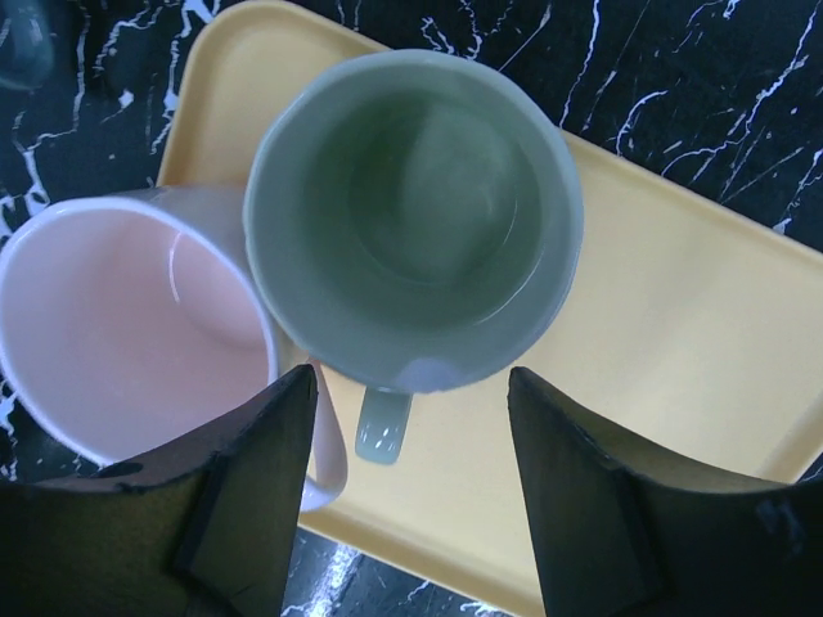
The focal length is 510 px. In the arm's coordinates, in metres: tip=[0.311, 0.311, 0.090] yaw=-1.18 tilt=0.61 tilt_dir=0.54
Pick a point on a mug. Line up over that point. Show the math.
Mug: at (413, 189)
Going straight down, the gripper lands at: (410, 379)
Error right in the picture ≈ -0.007 m
Error up in the picture ≈ 0.052 m
Picture right, in the arm's axes = (cos(yaw), sin(yaw)) = (cos(-1.18), sin(-1.18)) = (0.381, -0.925)
Picture up, in the arm's axes = (-sin(yaw), cos(yaw)) = (0.925, 0.381)
Move = error right × picture right + error up × picture up = -0.007 × (0.381, -0.925) + 0.052 × (0.925, 0.381) = (0.045, 0.026) m
Goal = tip + move = (0.311, 0.311) + (0.045, 0.026) = (0.356, 0.337) m
Distance to move = √(0.045² + 0.026²) = 0.052 m
Lined up before the move (within 0.02 m)? 0.052 ≥ 0.02, so no
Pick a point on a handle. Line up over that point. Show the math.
Handle: at (383, 411)
Going straight down, the gripper lands at: (410, 379)
Error right in the picture ≈ -0.008 m
Error up in the picture ≈ -0.013 m
Picture right, in the arm's axes = (cos(yaw), sin(yaw)) = (cos(-1.18), sin(-1.18)) = (0.381, -0.925)
Picture up, in the arm's axes = (-sin(yaw), cos(yaw)) = (0.925, 0.381)
Move = error right × picture right + error up × picture up = -0.008 × (0.381, -0.925) + (-0.013) × (0.925, 0.381) = (-0.015, 0.002) m
Goal = tip + move = (0.311, 0.311) + (-0.015, 0.002) = (0.296, 0.313) m
Distance to move = √((-0.015)² + 0.002²) = 0.015 m
Lined up before the move (within 0.02 m)? 0.015 < 0.02, so yes
